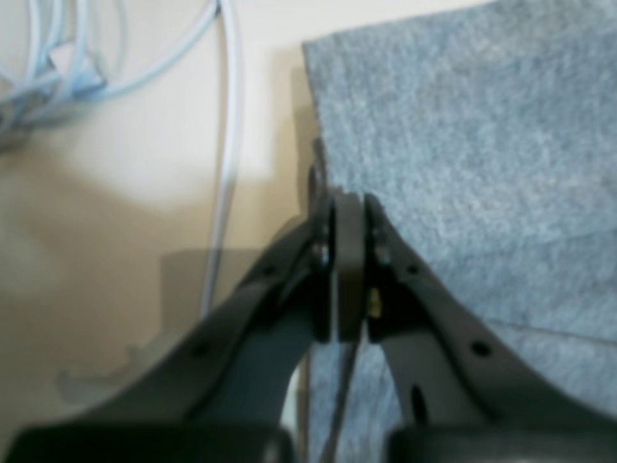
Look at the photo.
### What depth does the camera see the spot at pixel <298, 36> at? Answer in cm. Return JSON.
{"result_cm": 14.3}

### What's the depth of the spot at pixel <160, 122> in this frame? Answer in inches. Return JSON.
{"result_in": 6.1}

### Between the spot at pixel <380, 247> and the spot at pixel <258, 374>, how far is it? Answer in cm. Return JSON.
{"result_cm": 4.3}

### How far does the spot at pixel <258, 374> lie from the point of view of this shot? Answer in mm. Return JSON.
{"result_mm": 73}

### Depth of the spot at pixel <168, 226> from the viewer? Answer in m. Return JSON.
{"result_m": 0.158}

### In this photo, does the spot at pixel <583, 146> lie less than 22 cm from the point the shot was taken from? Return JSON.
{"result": true}

